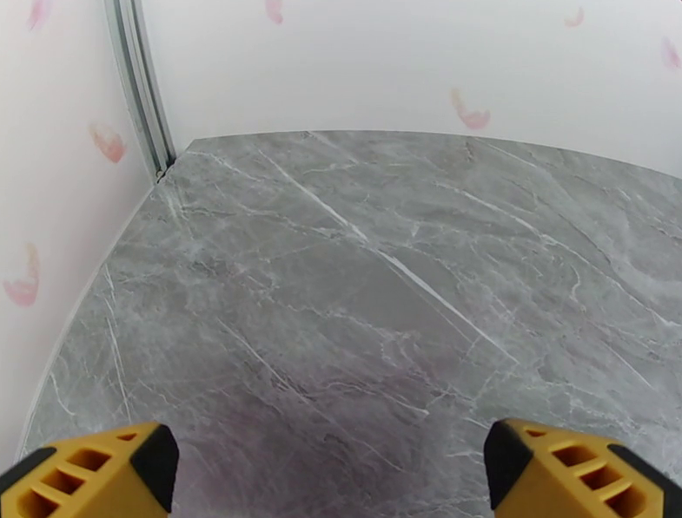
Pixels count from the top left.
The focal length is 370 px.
Looking at the surface at (323, 467) and the surface at (303, 275), what sits nearer the lens is the surface at (323, 467).
Measured from the camera, the farther of the surface at (498, 185) and the surface at (139, 320) is the surface at (498, 185).
The surface at (58, 134) sits 259 millimeters from the camera.
The surface at (388, 62) has a depth from the camera of 367 millimeters.
The surface at (128, 117) has a depth from the camera of 370 millimeters.
The distance of the surface at (139, 320) from the surface at (303, 275) is about 127 millimeters.
